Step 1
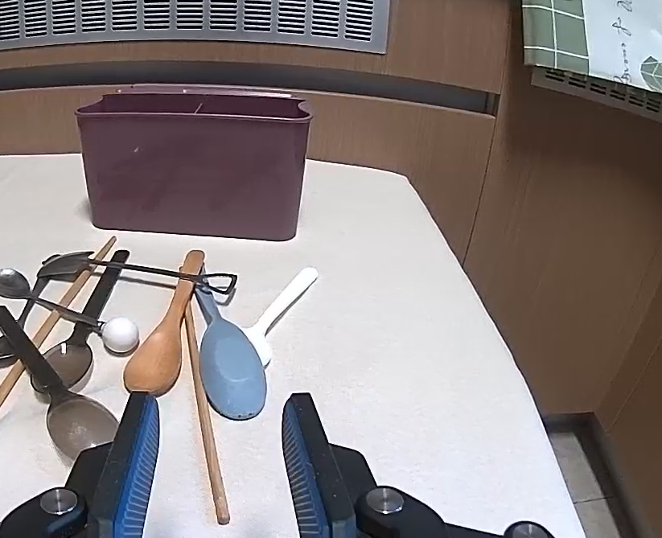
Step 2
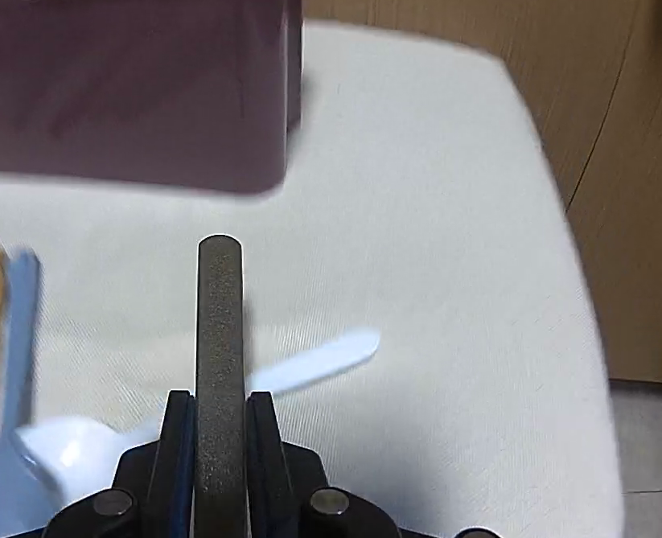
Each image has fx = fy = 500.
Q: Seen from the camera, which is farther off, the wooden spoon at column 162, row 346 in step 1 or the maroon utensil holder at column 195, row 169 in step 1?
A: the maroon utensil holder
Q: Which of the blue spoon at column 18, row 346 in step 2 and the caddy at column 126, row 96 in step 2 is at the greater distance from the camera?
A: the caddy
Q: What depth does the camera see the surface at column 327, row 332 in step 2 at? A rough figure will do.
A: roughly 18 centimetres
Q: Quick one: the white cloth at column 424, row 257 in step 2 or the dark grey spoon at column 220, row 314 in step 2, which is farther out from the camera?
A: the white cloth
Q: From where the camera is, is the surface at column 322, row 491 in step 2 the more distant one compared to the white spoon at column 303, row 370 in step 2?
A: no
